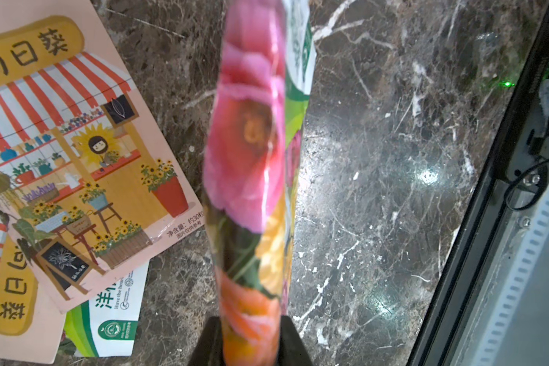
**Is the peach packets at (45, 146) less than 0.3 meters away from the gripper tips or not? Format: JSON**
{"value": true}

